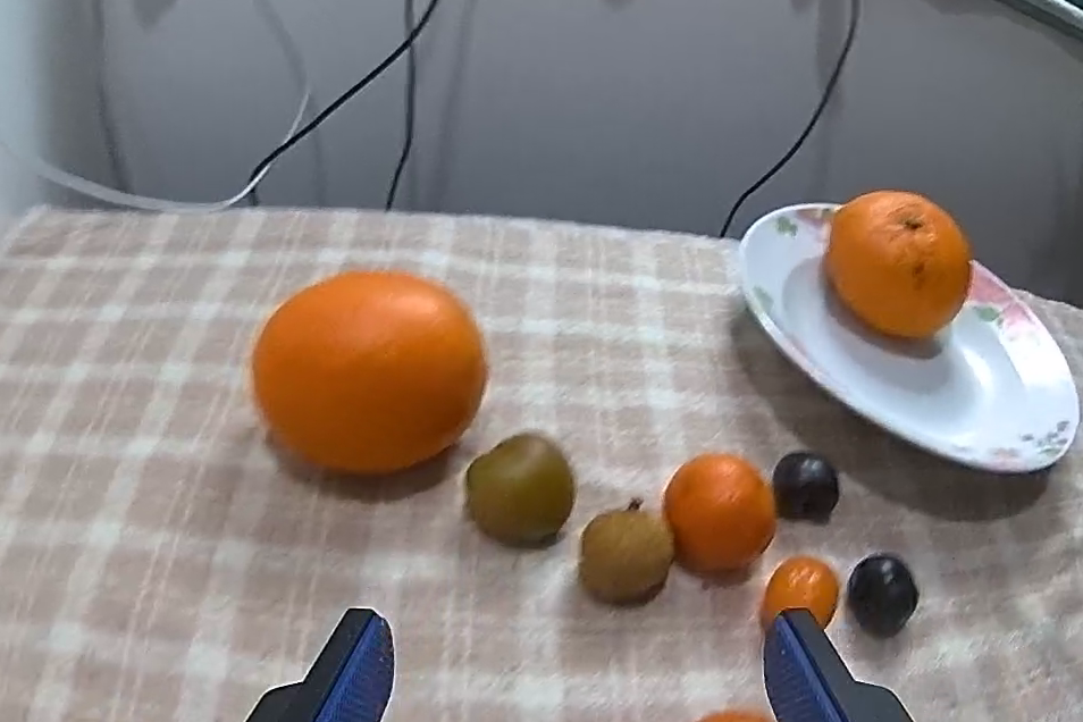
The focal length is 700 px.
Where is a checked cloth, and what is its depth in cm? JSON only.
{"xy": [26, 480], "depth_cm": 19.4}
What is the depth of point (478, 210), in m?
0.494
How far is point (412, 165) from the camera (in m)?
0.460
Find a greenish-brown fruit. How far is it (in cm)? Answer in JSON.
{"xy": [520, 488], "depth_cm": 20.4}
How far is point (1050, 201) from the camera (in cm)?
49.8
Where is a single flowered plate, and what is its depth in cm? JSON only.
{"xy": [991, 401], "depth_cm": 29.1}
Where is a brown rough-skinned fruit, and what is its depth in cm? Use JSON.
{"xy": [624, 556], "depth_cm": 19.7}
